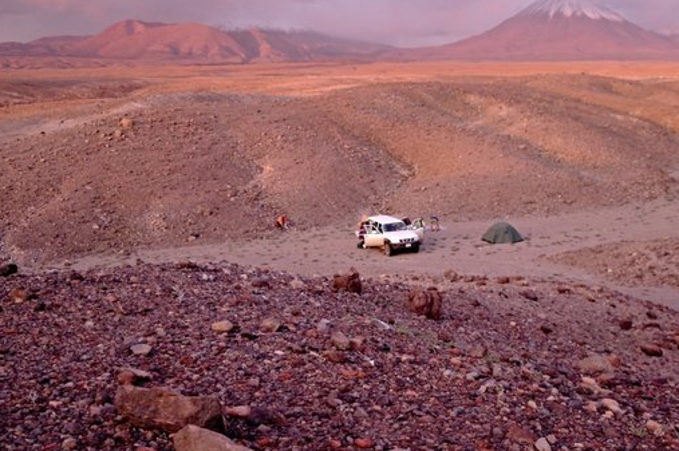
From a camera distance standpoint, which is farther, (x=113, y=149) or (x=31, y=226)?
(x=113, y=149)

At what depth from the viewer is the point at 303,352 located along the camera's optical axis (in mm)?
7687

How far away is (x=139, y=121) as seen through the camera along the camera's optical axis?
110ft

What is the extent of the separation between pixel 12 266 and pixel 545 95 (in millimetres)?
41425

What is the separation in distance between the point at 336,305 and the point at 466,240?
47.0 ft

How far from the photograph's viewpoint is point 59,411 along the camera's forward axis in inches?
228

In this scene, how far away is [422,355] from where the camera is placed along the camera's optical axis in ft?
26.6

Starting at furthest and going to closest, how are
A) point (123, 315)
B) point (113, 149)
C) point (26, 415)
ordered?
point (113, 149) > point (123, 315) > point (26, 415)

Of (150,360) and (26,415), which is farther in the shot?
(150,360)

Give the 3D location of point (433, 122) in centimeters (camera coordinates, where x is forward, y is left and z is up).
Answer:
(3693, -479, 526)

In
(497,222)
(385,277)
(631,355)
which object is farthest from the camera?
(497,222)

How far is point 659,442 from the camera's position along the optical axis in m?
6.56

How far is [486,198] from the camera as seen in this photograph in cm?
2800

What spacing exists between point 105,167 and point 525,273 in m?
17.5

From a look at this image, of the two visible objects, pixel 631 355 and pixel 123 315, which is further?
pixel 631 355

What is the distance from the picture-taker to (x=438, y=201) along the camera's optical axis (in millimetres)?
28262

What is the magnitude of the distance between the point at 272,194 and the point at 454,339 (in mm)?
19292

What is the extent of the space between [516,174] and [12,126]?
28547 mm

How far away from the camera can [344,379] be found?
709 centimetres

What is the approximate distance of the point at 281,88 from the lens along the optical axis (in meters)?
68.6

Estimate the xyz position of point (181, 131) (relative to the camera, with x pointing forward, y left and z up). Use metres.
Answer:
(33.00, 7.09, 4.22)

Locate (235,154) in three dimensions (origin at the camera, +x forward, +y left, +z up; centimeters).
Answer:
(3122, 444, 303)

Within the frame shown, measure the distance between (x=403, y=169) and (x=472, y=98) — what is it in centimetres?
1212
